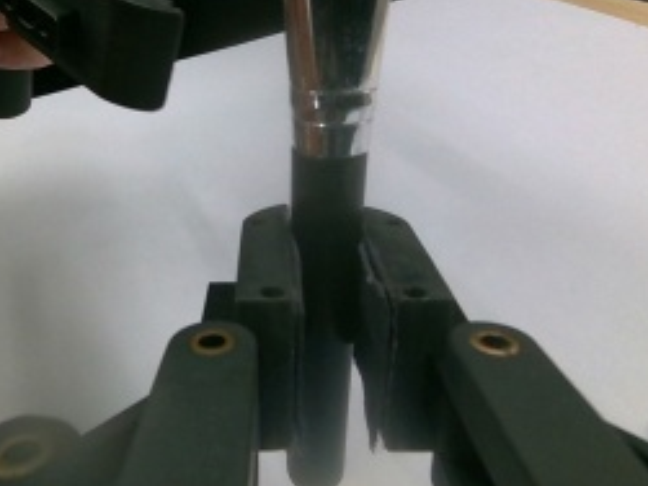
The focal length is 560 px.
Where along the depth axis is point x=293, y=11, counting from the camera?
approx. 6.8 centimeters
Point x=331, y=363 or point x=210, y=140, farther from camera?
point x=210, y=140
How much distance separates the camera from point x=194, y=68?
approx. 45.5 centimeters
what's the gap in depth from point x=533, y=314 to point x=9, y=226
approx. 7.9 centimeters
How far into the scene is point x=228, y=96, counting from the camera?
approx. 40.6 centimeters
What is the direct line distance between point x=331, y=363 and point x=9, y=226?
approx. 27.8 centimeters
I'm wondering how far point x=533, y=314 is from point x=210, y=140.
approx. 22.4 centimeters
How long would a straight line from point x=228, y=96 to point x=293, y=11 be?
approx. 35.4 centimeters
